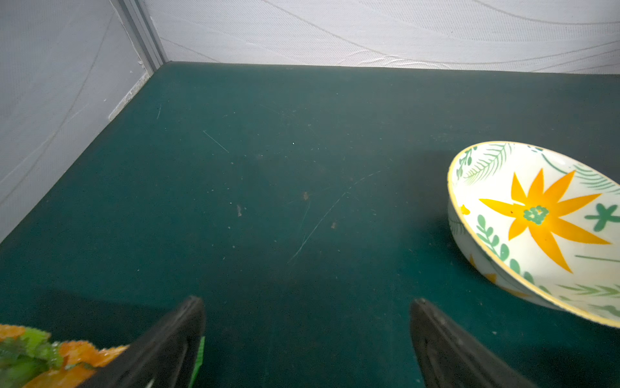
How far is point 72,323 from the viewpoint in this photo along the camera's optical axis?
0.14 m

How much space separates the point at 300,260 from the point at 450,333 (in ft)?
0.37

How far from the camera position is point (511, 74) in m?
0.35

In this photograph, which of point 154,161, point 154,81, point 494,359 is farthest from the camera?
point 154,81

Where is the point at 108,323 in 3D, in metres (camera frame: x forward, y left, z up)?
(0.144, 0.132, -0.085)

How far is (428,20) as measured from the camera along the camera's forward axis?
0.33m

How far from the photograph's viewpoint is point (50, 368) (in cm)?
10.8

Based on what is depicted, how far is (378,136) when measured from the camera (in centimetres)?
25.7

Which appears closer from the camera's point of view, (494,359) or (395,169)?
(494,359)

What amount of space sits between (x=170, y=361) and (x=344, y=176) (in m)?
0.18

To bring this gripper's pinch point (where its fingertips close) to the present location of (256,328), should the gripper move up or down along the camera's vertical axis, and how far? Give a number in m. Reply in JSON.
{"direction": "down", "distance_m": 0.036}

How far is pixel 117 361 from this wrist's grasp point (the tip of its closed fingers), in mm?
64

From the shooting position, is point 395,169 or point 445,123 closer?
point 395,169

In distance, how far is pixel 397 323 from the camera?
145mm

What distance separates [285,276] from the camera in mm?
163

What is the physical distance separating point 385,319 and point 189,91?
356 millimetres

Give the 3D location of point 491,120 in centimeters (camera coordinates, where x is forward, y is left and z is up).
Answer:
(27.8, -23.7, 8.2)

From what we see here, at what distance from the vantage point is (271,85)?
1.074 feet

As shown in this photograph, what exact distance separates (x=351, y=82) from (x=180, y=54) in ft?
0.97

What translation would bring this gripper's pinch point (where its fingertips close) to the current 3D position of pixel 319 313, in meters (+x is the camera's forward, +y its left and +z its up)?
(0.053, -0.009, -0.029)

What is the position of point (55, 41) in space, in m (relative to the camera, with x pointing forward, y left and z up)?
(0.257, 0.299, 0.164)

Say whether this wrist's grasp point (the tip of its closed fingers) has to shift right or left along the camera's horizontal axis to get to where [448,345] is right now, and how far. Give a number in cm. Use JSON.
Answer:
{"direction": "right", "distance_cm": 4.6}

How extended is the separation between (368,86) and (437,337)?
12.47 inches

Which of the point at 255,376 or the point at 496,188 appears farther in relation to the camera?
the point at 496,188

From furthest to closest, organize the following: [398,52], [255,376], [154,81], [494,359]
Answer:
[398,52]
[154,81]
[255,376]
[494,359]

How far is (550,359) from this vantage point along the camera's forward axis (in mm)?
134

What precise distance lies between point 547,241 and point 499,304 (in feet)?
0.21
